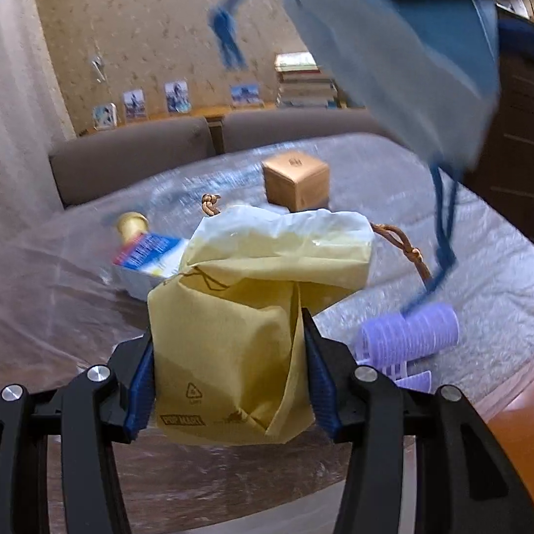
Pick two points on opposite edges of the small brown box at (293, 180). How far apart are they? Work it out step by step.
True size ≈ 7.6 cm
Edges: (264, 185), (329, 176)
Apparent size = √((329 − 264)² + (185 − 176)²) = 66 px
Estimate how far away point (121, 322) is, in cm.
25.6
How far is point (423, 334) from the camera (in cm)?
15.6
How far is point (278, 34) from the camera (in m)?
1.066
